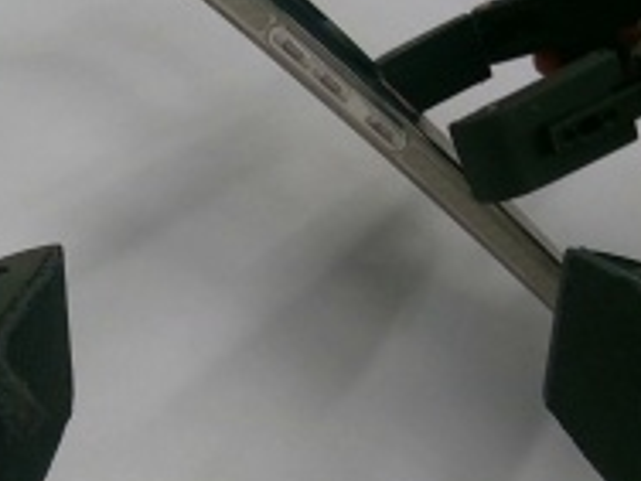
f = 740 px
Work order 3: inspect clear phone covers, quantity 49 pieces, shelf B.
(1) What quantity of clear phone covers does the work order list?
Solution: The work order lists 49 pieces.
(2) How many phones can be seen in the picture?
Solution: There is one phone.
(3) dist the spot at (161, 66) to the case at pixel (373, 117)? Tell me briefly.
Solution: It's about 163 millimeters.
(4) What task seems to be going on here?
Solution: Handling or passing a phone with grippers
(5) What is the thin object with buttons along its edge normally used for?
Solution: Making calls and using apps
